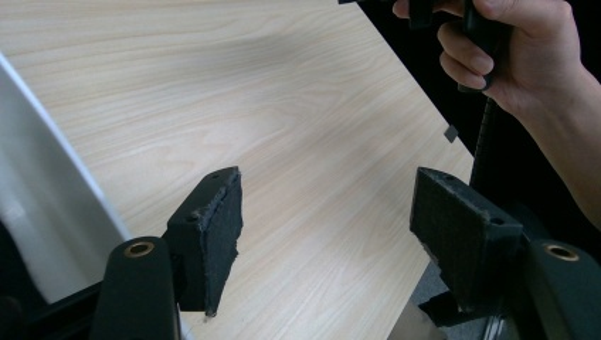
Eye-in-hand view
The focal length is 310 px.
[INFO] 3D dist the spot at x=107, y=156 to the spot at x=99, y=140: 1.4 cm
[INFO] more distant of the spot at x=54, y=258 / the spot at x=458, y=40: The spot at x=458, y=40
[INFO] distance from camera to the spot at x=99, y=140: 23.0 cm
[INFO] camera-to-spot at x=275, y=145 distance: 31.8 cm
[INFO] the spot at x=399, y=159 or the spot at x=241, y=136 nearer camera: The spot at x=241, y=136
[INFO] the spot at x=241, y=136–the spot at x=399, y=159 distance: 22.9 cm
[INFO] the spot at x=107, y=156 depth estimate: 22.7 cm
